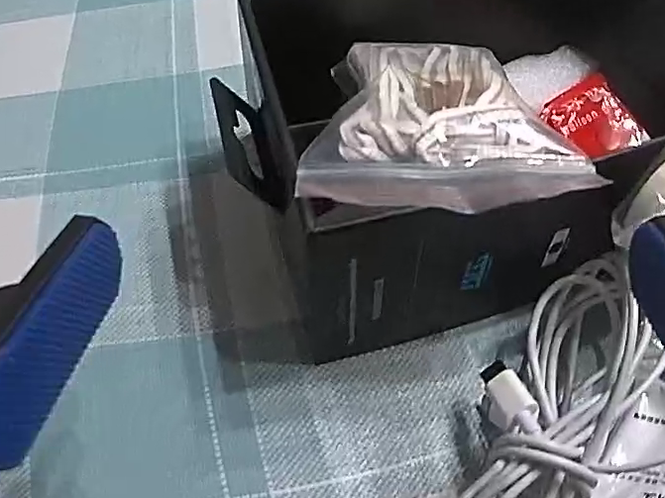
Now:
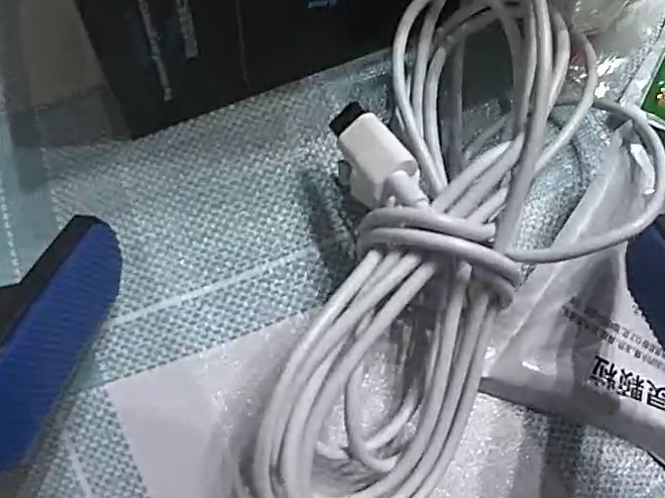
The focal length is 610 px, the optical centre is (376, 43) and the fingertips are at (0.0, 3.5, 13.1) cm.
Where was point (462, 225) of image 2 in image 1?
[562, 448]
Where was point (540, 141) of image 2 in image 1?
[623, 393]
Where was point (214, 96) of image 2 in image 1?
[382, 339]
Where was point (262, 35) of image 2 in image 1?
[424, 303]
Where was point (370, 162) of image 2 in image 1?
[505, 402]
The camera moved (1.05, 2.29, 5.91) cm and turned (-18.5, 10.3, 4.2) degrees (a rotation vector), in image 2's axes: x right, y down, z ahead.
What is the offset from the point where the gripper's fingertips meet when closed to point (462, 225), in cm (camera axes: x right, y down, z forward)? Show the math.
In image 1: (562, 448)
Lens distortion: too large to triangulate
Estimated depth ≈ 10.2 cm
Right of the camera ≈ 1.5 cm
Down from the camera ≈ 3.2 cm
From the fingertips = (right, down, depth) - fingertips = (1.5, 3.2, 10.2) - (0.0, 3.5, 13.1) = (1.5, -0.3, -2.9) cm
If I closed now, would that point be between the fingertips? maybe
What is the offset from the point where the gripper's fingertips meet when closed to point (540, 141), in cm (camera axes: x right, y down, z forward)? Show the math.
In image 1: (623, 393)
Lens distortion: too large to triangulate
Estimated depth ≈ 11.3 cm
Right of the camera ≈ 3.2 cm
Down from the camera ≈ 1.9 cm
From the fingertips = (right, down, depth) - fingertips = (3.2, 1.9, 11.3) - (0.0, 3.5, 13.1) = (3.2, -1.6, -1.8) cm
If I closed now, would that point be between the fingertips? no
